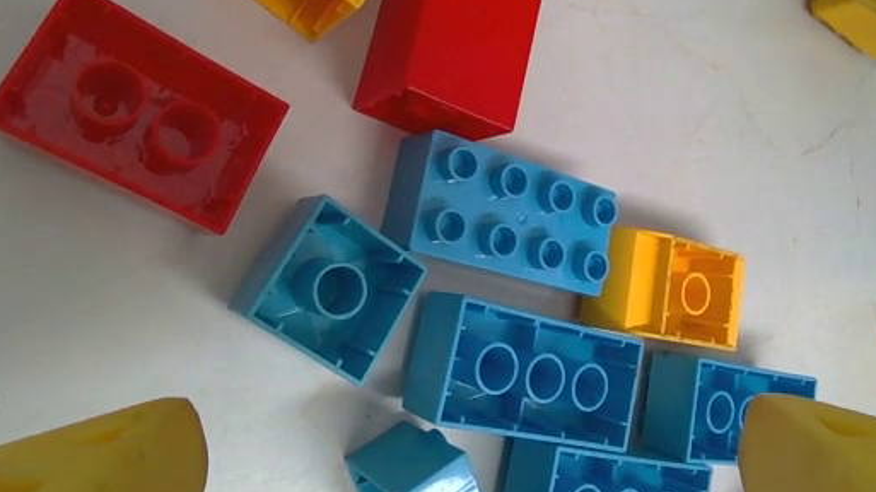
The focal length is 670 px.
If every pixel's x is replaced by the image width minus x, which side of the small yellow lego located at (x=677, y=289) does the blue legos located at (x=528, y=371) land on, right or left?
Right
Which would be the incorrect pick if the instruction was 'take the one on the right in this view', the small yellow lego located at (x=677, y=289) or the blue legos located at (x=528, y=371)?
The blue legos
